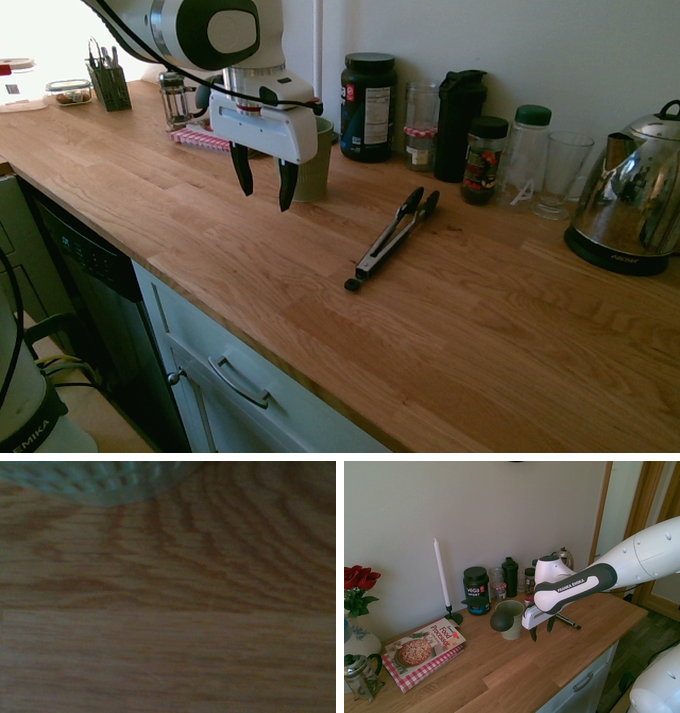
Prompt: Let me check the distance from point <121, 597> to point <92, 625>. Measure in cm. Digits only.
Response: 1.2

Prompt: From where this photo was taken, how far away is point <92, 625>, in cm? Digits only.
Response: 20.4

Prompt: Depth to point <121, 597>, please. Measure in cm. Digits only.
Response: 20.4

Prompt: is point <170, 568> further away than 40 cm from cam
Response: No.

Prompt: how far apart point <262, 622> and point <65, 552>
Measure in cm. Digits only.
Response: 6.4

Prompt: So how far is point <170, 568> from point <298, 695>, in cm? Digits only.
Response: 5.5

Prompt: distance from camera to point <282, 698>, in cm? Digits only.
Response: 20.3

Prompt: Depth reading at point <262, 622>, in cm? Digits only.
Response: 20.3

